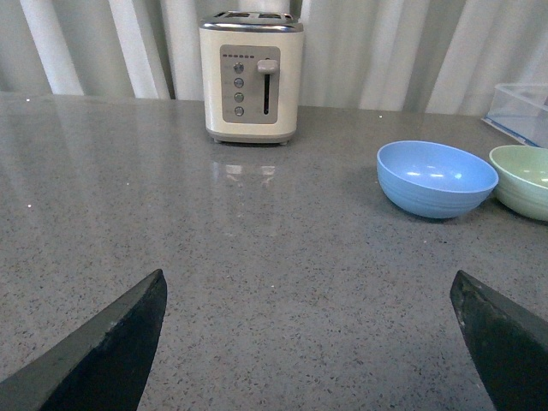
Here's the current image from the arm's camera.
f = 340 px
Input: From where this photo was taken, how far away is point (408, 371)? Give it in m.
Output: Around 0.240 meters.
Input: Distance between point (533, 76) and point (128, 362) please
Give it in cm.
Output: Around 94.2 centimeters.
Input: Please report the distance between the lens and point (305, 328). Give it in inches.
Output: Around 10.5 inches.
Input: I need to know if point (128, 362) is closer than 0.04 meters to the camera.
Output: No.
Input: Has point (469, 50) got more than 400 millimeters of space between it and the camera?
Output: Yes.
